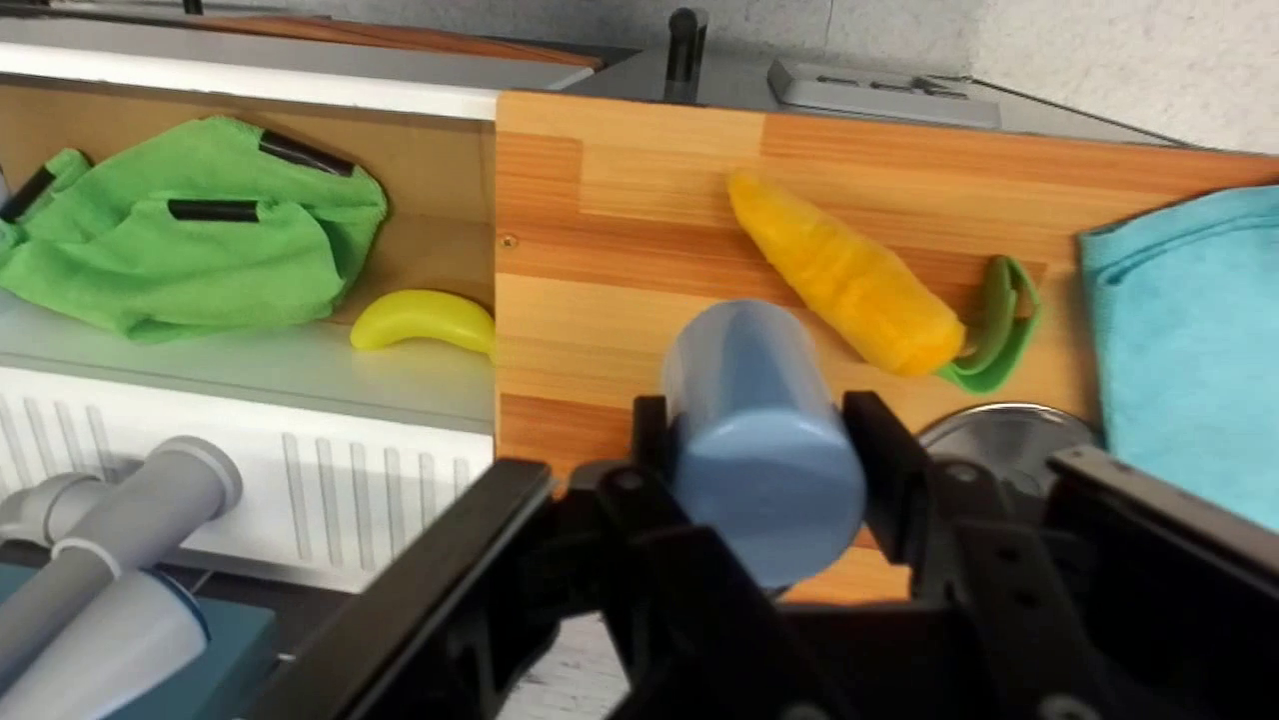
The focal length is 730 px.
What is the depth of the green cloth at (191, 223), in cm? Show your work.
Physical span ≈ 11.7 cm
Opposite edges: (181, 124), (203, 335)
Span in pixels = sqrt((203 - 181)^2 + (335 - 124)^2) = 212 px
Depth = focal length * physical span / span in pixels = 730 * 11.7 / 212 = 40.3 cm
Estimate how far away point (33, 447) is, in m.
0.411
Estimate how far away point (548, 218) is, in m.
0.307
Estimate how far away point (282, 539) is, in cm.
41.9
